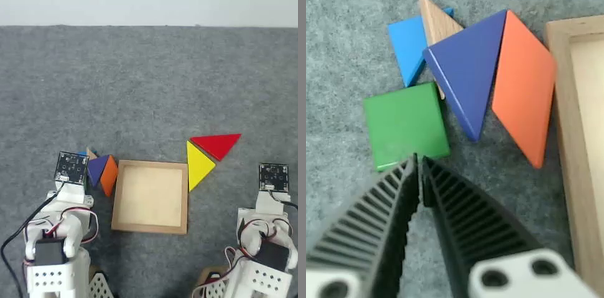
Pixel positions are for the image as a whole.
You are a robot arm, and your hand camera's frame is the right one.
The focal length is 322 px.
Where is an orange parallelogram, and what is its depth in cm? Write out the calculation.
Pixel: (524, 95)
Edge pixels: (494, 85), (552, 93)
Span in pixels = sqrt((552 - 494)^2 + (93 - 85)^2) = 59 px
Actual span: about 2.6 cm
Distance from the camera = focal length * actual span / span in pixels = 322 * 2.6 / 59 = 14.2 cm
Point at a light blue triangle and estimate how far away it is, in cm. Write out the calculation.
Pixel: (407, 46)
Edge pixels: (403, 20), (419, 74)
Span in pixels = sqrt((419 - 403)^2 + (74 - 20)^2) = 56 px
Actual span: about 2.8 cm
Distance from the camera = focal length * actual span / span in pixels = 322 * 2.8 / 56 = 16.1 cm
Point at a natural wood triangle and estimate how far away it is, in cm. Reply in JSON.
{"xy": [437, 22], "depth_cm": 14.8}
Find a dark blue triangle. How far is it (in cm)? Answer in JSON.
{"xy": [467, 72], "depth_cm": 14.3}
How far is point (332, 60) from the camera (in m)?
0.169
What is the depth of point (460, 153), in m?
0.151
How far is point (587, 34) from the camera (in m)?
0.149
